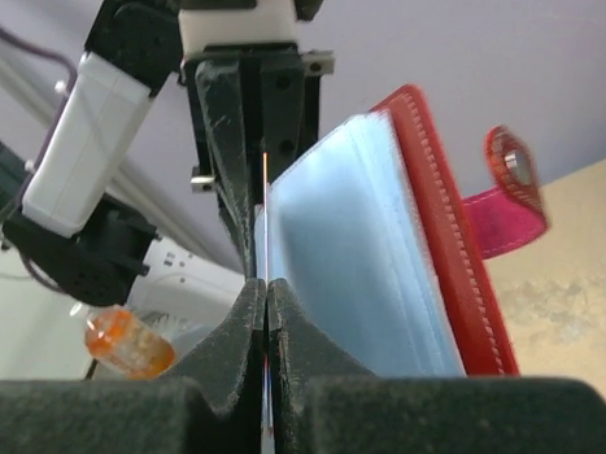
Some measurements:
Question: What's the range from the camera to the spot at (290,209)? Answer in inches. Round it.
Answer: 8

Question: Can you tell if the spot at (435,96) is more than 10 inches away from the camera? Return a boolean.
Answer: True

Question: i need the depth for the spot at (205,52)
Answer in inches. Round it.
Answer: 10

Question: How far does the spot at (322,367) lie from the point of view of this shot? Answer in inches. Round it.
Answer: 3

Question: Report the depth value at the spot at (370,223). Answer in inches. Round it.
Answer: 7

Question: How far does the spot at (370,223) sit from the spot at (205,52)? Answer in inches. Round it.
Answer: 5

